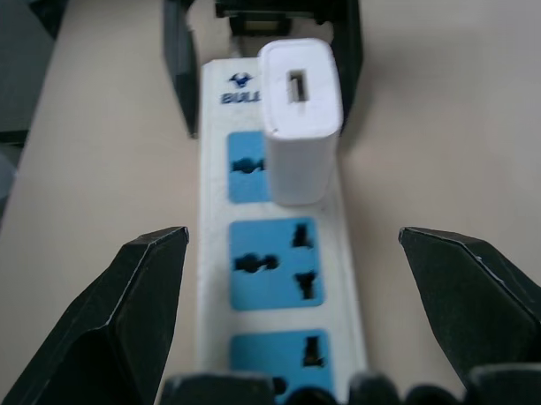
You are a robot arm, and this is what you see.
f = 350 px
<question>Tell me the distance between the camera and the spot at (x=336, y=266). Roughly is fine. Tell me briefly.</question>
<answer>Roughly 13 cm from the viewpoint.</answer>
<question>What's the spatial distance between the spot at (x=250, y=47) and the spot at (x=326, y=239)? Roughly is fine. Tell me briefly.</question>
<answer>Close to 14 cm.</answer>
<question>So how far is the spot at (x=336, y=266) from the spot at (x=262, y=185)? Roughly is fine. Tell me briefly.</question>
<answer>Estimated: 4 cm.</answer>
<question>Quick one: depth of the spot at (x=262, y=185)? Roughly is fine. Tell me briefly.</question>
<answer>Roughly 14 cm from the viewpoint.</answer>
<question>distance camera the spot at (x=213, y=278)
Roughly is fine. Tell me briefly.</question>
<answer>Maybe 13 cm.</answer>
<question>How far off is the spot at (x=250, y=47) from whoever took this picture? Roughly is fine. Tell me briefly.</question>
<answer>Around 21 cm.</answer>
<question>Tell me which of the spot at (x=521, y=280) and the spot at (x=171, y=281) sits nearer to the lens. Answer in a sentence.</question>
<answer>The spot at (x=521, y=280) is closer to the camera.</answer>
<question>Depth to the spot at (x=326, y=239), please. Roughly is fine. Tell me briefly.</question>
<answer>Close to 13 cm.</answer>
